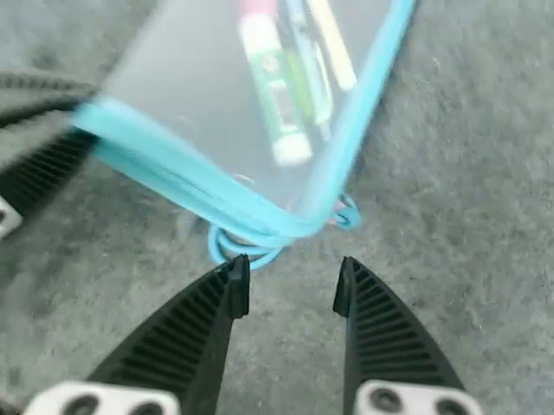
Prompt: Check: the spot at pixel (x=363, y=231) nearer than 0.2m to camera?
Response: Nope

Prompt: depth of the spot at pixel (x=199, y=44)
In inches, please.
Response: 10.0in

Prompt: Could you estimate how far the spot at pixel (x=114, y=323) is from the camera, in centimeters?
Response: 26.5cm

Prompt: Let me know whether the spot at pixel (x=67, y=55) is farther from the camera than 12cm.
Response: Yep

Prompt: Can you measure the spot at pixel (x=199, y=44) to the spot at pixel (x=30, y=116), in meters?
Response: 0.123m

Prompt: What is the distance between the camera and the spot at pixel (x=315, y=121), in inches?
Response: 10.6in

